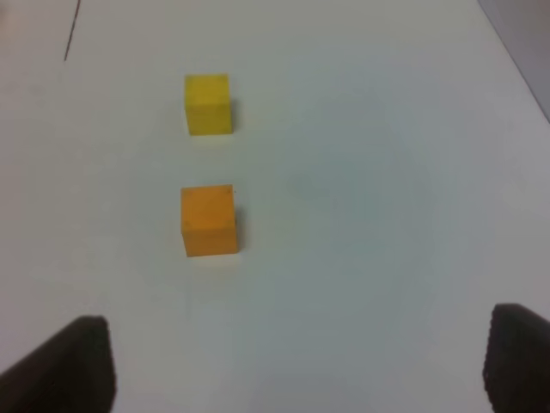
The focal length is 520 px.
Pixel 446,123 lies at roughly 52.3 cm from the camera.
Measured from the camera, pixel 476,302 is 39.8 cm away.
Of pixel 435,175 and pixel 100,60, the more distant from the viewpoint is pixel 100,60.
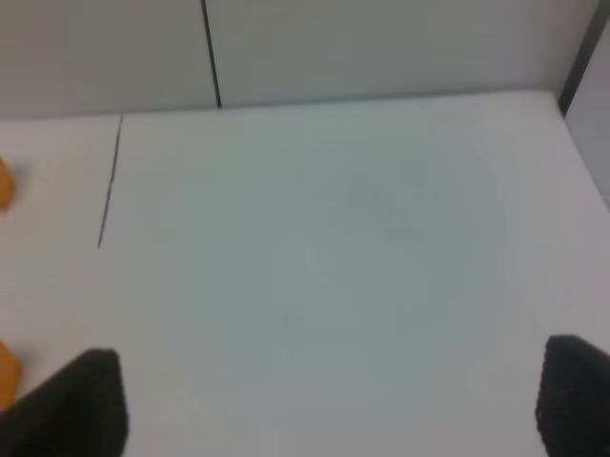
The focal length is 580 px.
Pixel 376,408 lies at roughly 44.5 cm from the camera.
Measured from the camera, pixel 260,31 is 63.3 cm away.
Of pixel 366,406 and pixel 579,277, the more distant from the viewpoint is pixel 579,277.
